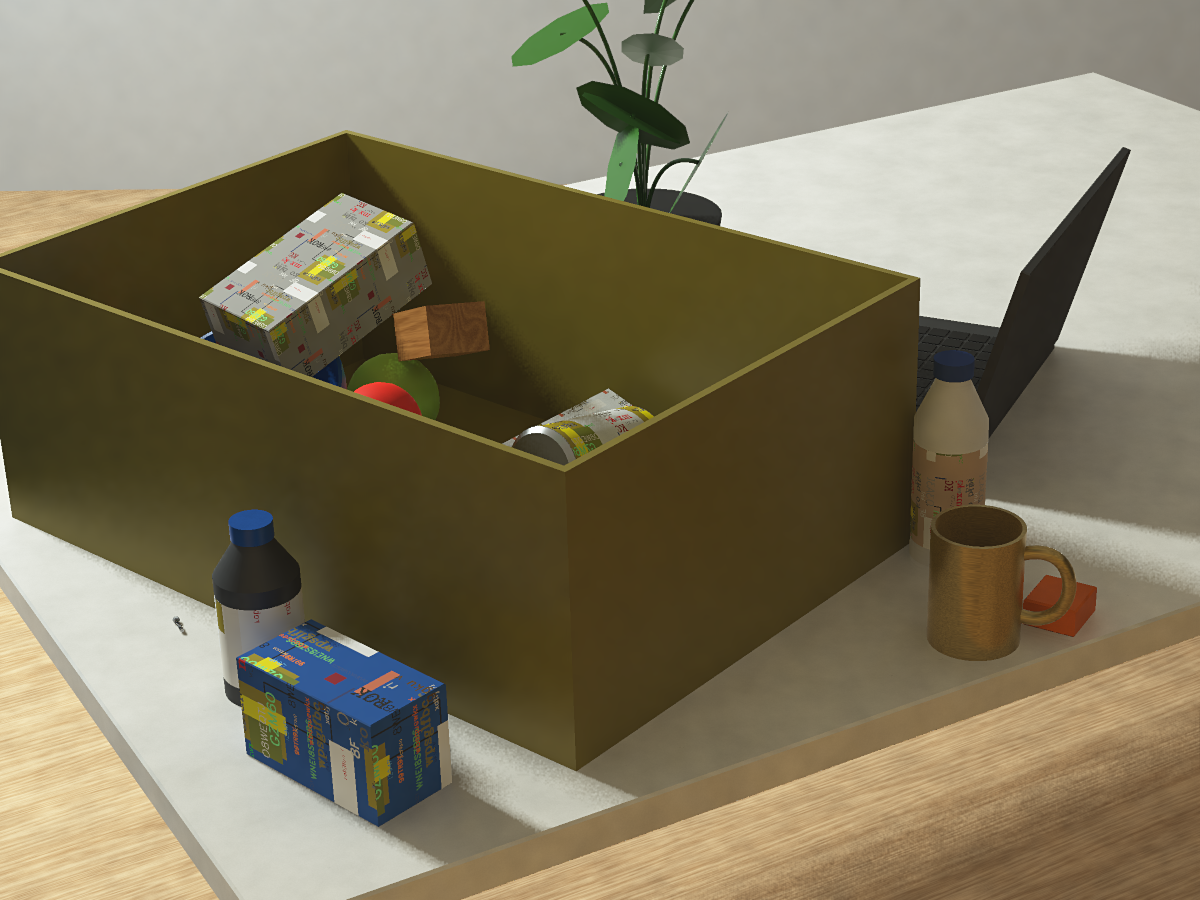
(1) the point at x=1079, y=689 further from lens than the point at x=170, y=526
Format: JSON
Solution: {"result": true}
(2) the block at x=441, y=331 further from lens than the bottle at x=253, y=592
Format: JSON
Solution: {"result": true}
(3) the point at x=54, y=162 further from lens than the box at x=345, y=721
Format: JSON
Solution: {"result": true}
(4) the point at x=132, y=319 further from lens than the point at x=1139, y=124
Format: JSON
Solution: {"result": false}
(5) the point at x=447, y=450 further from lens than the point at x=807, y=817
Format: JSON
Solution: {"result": false}
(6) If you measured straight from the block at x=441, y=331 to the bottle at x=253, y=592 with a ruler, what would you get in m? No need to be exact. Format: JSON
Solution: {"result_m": 0.4}
